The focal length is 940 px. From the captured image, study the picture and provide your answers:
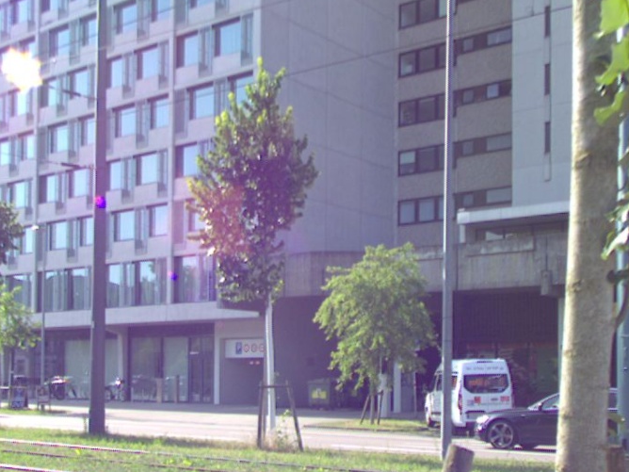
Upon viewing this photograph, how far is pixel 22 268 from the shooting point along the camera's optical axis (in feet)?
183

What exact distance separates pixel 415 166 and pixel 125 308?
17957 millimetres

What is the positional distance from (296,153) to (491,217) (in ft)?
89.6

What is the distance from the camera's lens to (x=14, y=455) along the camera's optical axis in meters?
15.2

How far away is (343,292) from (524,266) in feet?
23.2

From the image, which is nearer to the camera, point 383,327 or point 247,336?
point 383,327

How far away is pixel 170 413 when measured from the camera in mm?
43950

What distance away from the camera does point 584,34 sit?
2.56 meters

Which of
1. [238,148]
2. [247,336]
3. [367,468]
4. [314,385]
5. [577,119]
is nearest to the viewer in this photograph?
[577,119]

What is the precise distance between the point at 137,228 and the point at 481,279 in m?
21.1

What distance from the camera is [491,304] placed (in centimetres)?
4381

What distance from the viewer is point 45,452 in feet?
52.9

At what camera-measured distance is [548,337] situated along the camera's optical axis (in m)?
41.9

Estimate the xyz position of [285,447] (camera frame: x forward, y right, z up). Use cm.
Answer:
(1695, -54, -378)

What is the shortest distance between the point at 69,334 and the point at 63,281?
4013 mm

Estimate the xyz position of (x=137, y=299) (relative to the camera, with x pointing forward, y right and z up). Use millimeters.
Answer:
(49977, -9523, -3306)

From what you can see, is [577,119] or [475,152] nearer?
[577,119]

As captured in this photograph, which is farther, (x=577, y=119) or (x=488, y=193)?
(x=488, y=193)

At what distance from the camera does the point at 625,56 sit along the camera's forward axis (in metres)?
2.51

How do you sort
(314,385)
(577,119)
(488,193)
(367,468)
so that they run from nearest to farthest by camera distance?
(577,119) → (367,468) → (314,385) → (488,193)

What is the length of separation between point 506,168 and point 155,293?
19.4m

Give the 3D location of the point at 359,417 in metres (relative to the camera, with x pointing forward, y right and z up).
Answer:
(38.61, 1.85, -7.33)

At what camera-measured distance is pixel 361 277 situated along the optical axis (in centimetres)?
3240
